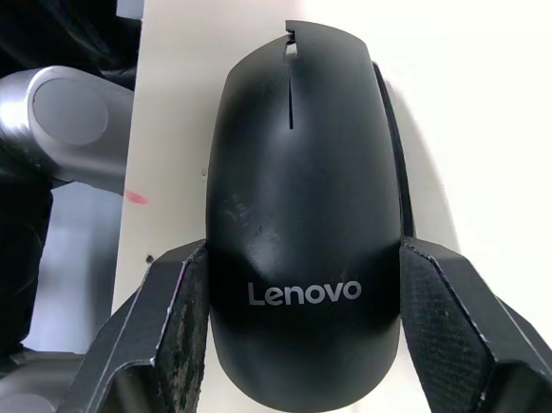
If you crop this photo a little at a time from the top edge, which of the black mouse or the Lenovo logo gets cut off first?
the black mouse
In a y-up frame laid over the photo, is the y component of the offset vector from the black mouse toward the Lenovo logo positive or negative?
negative
